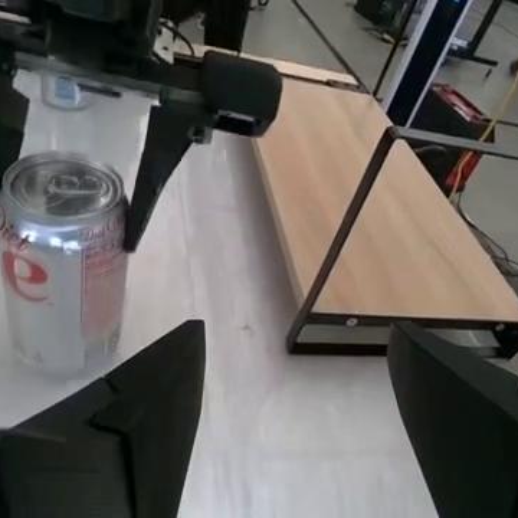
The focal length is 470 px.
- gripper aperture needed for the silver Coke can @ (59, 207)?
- 59 millimetres
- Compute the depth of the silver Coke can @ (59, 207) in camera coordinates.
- 212 millimetres
